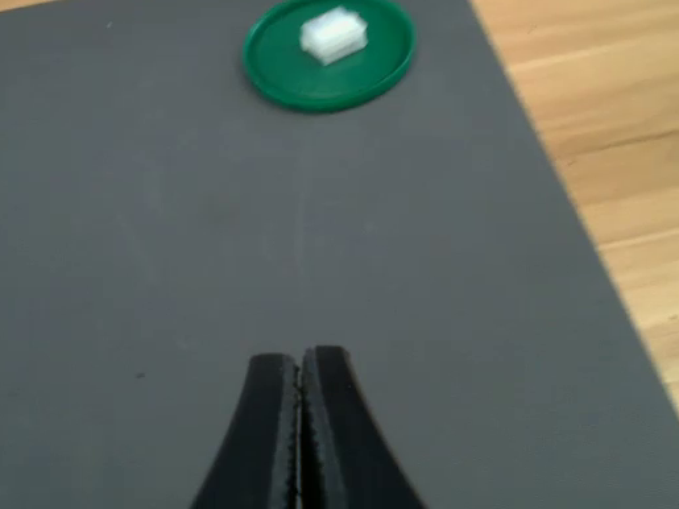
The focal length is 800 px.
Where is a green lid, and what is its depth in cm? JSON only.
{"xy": [285, 73], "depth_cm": 40.8}
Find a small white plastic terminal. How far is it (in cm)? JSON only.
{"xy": [332, 34], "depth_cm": 41.1}
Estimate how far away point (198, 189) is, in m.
0.368
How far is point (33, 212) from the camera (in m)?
0.375
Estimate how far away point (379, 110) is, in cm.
38.4
